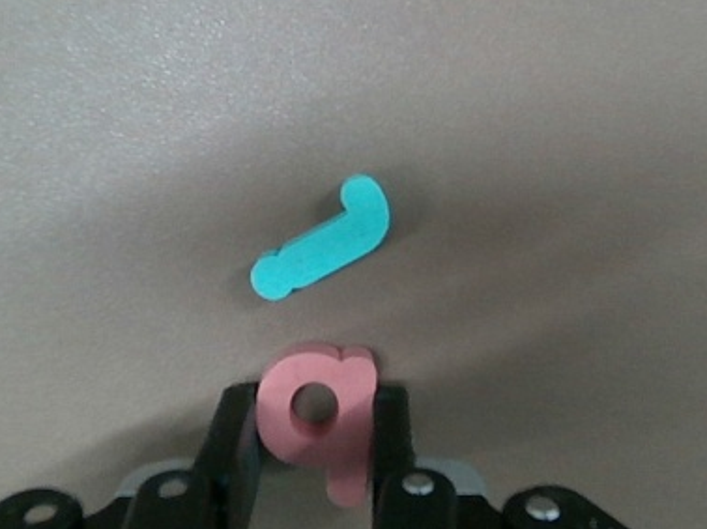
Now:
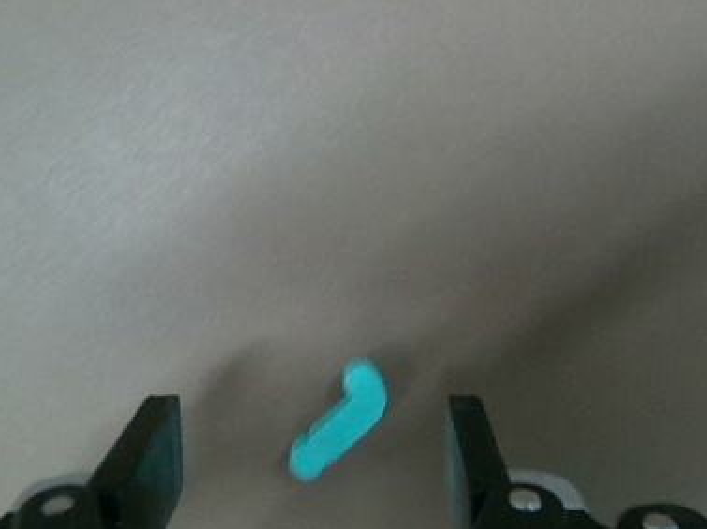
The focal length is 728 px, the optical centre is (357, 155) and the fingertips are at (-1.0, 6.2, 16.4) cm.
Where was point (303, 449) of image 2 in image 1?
[271, 266]
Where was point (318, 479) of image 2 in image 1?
[286, 300]
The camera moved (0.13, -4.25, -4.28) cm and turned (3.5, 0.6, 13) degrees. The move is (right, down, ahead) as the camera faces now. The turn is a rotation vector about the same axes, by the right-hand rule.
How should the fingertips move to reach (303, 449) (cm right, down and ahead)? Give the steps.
In image 1: (271, 266)
Lens distortion: small
Without the rotation = (271, 266) rotated by (-3.5, -0.6, -13) degrees = (295, 329)
Disparity in y = 329 - 449 = -120 px
Pixels from centre = 329 - 155 = 174 px
Depth = (focal length · move down - pixels from centre · move ahead) / disparity = (728 · (-4.25) - 174 · (-4.28)) / (-120) = (-3094 - (-744.72)) / (-120) = -2349.28 / (-120) = 19.6 cm
Right of the camera = (x - centre x) · depth / focal length = (303 - 357) · 19.6 / 728 = -1.5 cm
Down from the camera = (y - centre y) · depth / focal length = (449 - 155) · 19.6 / 728 = 7.9 cm
Offset = (right, down, depth) - fingertips = (-1.5, 7.9, 19.6) - (-1.0, 6.2, 16.4) = (-0.5, 1.7, 3.2) cm
Would closing now pinch that exact spot? no
